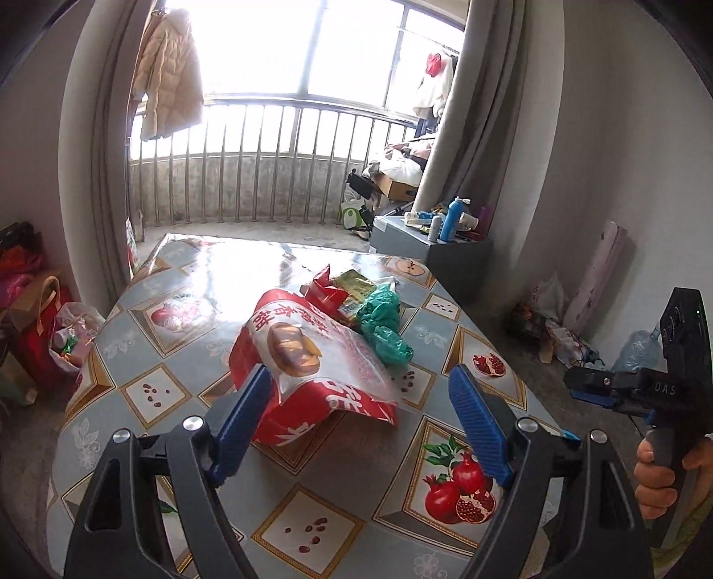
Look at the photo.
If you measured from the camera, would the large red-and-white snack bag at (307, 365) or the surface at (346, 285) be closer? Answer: large red-and-white snack bag at (307, 365)
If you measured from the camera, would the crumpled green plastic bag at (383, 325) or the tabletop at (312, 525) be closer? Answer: tabletop
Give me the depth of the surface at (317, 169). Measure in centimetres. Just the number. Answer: 205.8
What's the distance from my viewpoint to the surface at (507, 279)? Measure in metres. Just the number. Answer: 1.330
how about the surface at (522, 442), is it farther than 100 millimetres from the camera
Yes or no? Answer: No.
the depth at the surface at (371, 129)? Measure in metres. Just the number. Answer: 1.962
